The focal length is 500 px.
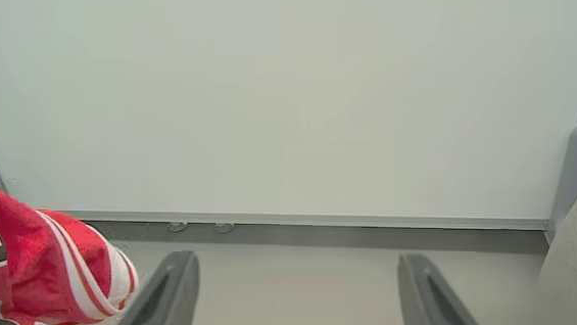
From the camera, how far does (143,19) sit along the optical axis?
721 millimetres

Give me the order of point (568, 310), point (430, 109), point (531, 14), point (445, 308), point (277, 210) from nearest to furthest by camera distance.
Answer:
1. point (445, 308)
2. point (568, 310)
3. point (531, 14)
4. point (430, 109)
5. point (277, 210)

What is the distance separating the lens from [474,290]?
749mm

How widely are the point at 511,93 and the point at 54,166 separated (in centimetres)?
73.2

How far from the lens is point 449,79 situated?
692 millimetres

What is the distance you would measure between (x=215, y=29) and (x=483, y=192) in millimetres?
456

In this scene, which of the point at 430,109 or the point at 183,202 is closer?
the point at 430,109

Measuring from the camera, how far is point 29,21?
74.8cm

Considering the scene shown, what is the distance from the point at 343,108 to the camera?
28.92 inches

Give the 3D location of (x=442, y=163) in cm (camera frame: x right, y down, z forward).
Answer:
(22.7, 0.2, 74.8)

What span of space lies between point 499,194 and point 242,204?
40.4 cm

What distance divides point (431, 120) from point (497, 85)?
0.095 meters

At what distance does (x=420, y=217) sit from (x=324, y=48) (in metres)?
0.305

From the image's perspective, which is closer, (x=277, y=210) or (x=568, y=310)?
(x=568, y=310)

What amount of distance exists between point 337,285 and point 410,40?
0.377 metres

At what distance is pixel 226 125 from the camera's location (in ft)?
2.552

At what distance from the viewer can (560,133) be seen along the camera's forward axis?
70.0 cm

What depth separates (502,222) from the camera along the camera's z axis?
77.8 centimetres

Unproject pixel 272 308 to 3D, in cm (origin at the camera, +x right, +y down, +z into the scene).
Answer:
(-2.4, 22.6, 75.5)

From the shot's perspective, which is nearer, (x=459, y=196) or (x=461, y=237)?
(x=459, y=196)

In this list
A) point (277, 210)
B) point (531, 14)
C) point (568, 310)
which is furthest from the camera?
point (277, 210)

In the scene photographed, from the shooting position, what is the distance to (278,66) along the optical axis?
72.1cm

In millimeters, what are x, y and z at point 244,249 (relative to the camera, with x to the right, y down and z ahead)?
(-78, 158, 891)
